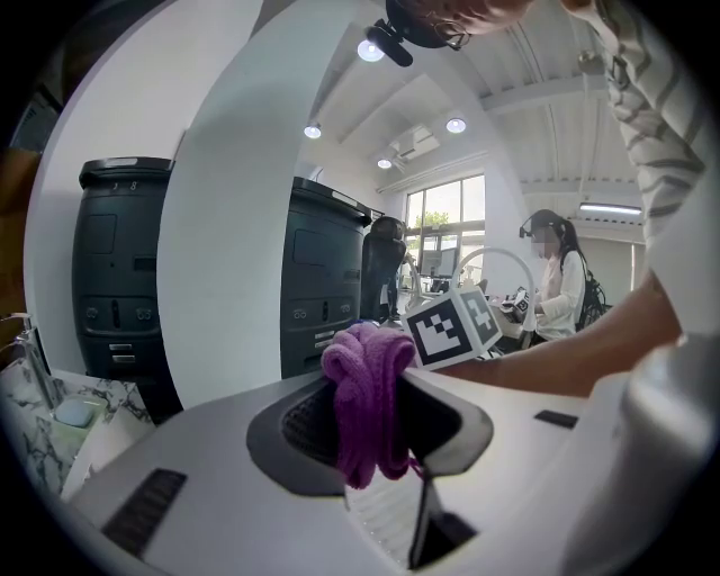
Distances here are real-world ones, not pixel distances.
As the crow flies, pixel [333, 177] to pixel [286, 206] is 6.41 metres.
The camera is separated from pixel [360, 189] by 6.13 metres.
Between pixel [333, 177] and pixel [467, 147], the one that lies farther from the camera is pixel [333, 177].
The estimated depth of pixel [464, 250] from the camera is 4.78 metres.
